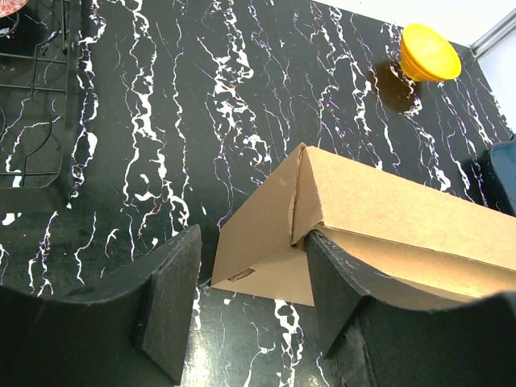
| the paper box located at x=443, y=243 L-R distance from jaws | Right 0.10 meters |
